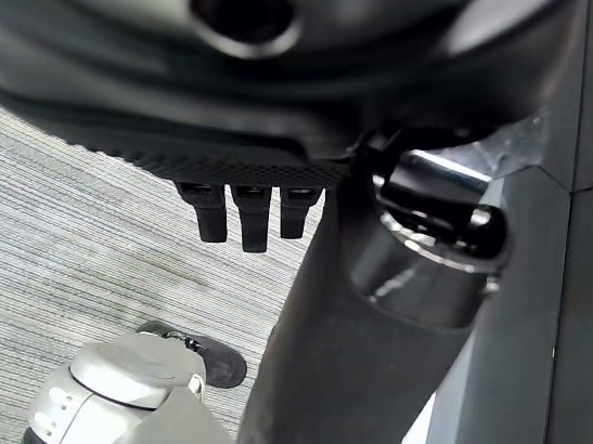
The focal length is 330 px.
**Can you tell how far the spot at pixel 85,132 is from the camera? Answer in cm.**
6.1 centimetres.

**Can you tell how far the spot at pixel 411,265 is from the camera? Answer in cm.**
6.2 centimetres.

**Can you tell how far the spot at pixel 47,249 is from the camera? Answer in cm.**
50.4 centimetres.

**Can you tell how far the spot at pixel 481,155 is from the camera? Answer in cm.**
6.3 centimetres.

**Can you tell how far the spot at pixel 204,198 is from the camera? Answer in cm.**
12.5 centimetres.

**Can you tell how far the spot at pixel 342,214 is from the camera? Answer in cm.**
7.1 centimetres.

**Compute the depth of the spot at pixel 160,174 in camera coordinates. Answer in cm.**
8.4 centimetres.

